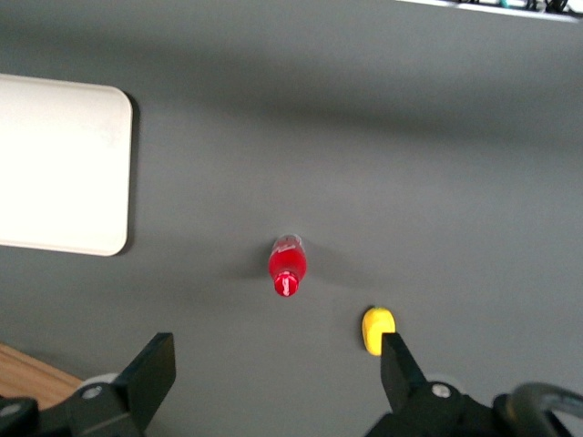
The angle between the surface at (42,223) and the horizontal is 0 degrees.
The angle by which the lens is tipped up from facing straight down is 8 degrees.
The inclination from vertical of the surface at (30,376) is 1 degree.
